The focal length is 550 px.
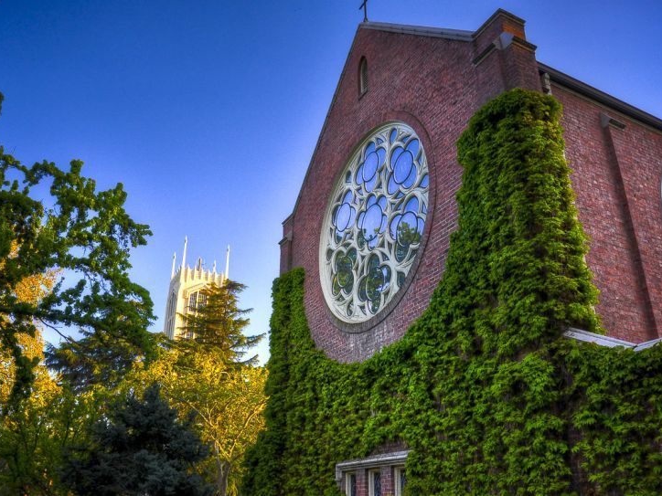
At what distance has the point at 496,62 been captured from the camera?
33.7 ft

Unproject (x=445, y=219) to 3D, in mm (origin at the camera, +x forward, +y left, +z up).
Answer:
(10890, -2257, 557)

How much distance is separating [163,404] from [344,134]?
8.65m

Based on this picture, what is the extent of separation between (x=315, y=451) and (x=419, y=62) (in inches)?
373

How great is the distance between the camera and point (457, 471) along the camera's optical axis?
8.73m

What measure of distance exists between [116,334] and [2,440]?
8.52 meters

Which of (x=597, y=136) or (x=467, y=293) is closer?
(x=467, y=293)

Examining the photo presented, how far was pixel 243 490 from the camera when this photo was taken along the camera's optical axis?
14.9m

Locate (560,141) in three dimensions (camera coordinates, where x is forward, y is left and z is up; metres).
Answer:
(9.40, -3.90, 1.81)

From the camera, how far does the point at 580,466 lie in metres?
6.95

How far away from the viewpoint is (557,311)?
307 inches

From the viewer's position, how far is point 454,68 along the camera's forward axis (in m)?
11.6

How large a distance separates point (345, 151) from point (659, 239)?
8.07m

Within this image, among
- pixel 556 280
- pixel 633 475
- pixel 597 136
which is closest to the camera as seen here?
pixel 633 475

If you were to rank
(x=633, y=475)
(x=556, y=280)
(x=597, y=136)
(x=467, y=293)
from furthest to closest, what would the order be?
1. (x=597, y=136)
2. (x=467, y=293)
3. (x=556, y=280)
4. (x=633, y=475)

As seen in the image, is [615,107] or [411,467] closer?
[411,467]

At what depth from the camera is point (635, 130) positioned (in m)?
12.4

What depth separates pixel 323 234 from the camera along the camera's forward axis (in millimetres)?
15930

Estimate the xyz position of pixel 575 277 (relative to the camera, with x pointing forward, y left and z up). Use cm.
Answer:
(823, -364, -43)

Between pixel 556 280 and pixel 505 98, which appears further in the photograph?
pixel 505 98

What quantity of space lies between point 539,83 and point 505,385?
18.0ft

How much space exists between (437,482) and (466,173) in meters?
5.41

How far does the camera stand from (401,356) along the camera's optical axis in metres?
10.9
